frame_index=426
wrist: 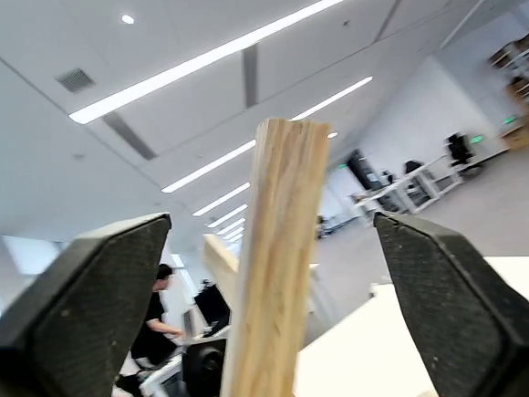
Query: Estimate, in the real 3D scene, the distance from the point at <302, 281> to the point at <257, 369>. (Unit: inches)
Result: ~1.3 inches
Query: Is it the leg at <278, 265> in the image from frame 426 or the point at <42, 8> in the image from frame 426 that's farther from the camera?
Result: the point at <42, 8> in the image from frame 426
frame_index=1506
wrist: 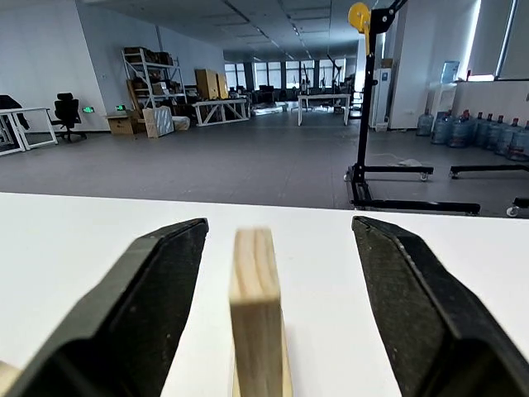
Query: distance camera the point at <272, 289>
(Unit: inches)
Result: ~3.4 inches
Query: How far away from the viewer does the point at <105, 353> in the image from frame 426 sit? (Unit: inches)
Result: ~2.5 inches
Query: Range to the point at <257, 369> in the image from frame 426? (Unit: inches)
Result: ~3.7 inches
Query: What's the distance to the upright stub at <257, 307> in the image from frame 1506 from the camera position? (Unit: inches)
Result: ~3.3 inches
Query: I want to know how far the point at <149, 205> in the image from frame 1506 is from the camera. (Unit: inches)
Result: ~17.4 inches
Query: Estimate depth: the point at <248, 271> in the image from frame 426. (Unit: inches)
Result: ~3.6 inches
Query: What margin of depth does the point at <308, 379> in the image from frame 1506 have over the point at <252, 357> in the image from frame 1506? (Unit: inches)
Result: ~3.1 inches
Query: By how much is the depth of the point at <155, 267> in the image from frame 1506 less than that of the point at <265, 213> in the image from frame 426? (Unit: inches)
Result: 1.1 inches
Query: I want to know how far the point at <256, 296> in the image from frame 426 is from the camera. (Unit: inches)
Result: ~3.5 inches
